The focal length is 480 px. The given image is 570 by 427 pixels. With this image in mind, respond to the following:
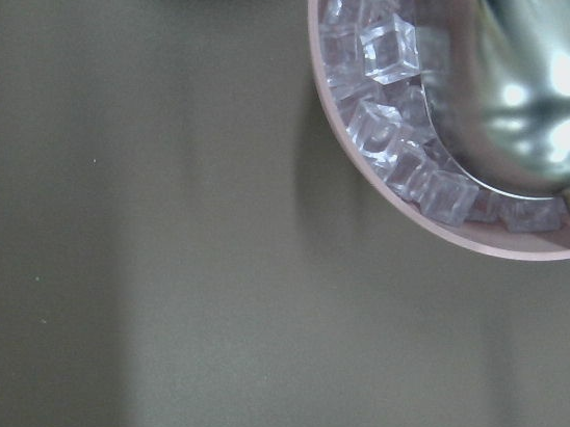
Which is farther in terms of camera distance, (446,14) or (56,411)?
(56,411)

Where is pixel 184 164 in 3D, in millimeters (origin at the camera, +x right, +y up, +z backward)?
(-58, 28, -278)

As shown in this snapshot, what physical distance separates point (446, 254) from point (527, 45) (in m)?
0.140

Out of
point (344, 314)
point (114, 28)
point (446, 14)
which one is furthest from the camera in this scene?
point (344, 314)

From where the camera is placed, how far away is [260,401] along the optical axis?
0.964ft

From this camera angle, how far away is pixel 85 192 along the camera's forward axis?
273 millimetres

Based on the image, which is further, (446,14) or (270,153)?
(270,153)

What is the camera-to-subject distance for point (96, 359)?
280mm

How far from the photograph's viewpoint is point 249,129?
0.923 ft

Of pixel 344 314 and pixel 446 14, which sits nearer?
pixel 446 14

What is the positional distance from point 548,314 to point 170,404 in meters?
0.245

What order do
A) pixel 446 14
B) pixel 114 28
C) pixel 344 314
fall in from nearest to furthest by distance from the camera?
pixel 446 14 < pixel 114 28 < pixel 344 314

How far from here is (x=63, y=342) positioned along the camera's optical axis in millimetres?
277

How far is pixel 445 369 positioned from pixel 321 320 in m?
0.087

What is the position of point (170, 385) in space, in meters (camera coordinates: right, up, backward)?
(-0.069, -0.104, -0.286)

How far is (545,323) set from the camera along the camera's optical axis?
1.027 ft

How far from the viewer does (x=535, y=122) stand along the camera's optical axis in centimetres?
19.8

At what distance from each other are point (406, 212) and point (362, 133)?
0.142 feet

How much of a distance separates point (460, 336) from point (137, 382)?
201mm

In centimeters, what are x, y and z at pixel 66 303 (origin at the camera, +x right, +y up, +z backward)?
(-12.7, -5.3, -27.6)

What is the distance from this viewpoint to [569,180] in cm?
19.8

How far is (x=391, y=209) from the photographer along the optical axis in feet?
0.968

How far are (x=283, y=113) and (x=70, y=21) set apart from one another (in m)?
0.130
